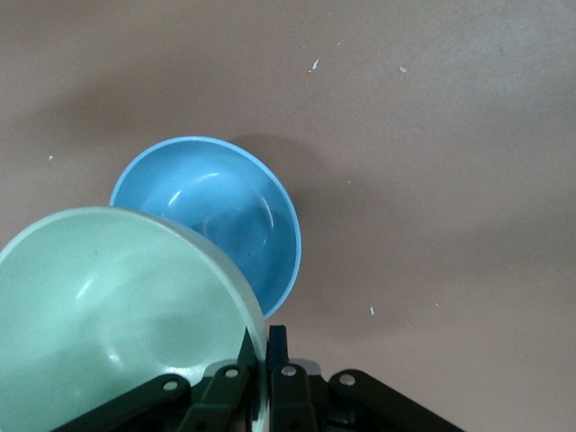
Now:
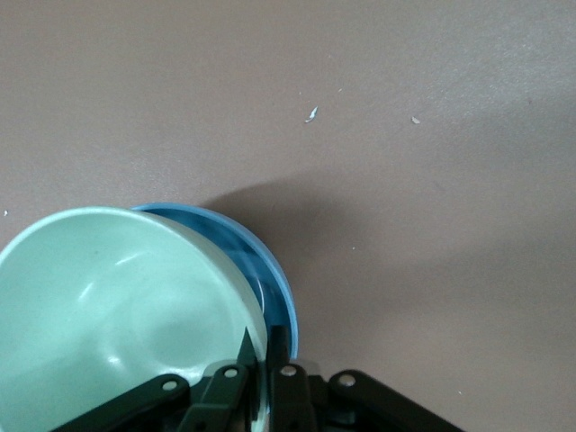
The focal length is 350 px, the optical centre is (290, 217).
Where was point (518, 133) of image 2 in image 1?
[490, 80]
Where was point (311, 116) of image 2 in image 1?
[314, 67]
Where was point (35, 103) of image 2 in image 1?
[74, 59]
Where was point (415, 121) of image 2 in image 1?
[402, 69]
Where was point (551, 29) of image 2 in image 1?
out of view
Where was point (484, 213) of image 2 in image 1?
[460, 150]
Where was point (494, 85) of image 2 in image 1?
[471, 37]
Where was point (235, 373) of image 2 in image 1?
on the gripper
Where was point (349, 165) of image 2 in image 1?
[345, 109]
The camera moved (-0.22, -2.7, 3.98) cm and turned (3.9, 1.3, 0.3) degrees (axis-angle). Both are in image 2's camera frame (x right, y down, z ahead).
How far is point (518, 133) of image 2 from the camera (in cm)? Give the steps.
Match in image 1: (490, 80)
Lens distortion: small
With the camera's turn undone = (490, 80) rotated by (-3.9, -1.3, -0.3) degrees = (474, 107)
Disparity in x = 474 − 518 = -44 px
Pixels from centre = 474 − 290 = 184 px
Depth = (focal length × move right − pixels from centre × move ahead) / disparity = (350 × (-0.22) − 184 × 3.98) / (-44) = (-77 − 732.32) / (-44) = -809.32 / (-44) = 18.4 cm
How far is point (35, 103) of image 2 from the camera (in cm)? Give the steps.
Match in image 1: (74, 59)
Lens distortion: small
With the camera's turn undone = (74, 59) rotated by (-3.9, -1.3, -0.3) degrees = (68, 86)
Disparity in x = 68 − 35 = 33 px
Pixels from centre = 68 − 290 = -222 px
Depth = (focal length × move right − pixels from centre × move ahead) / disparity = (350 × (-0.22) − (-222) × 3.98) / 33 = (-77 − (-883.56)) / 33 = 806.56 / 33 = 24.4 cm
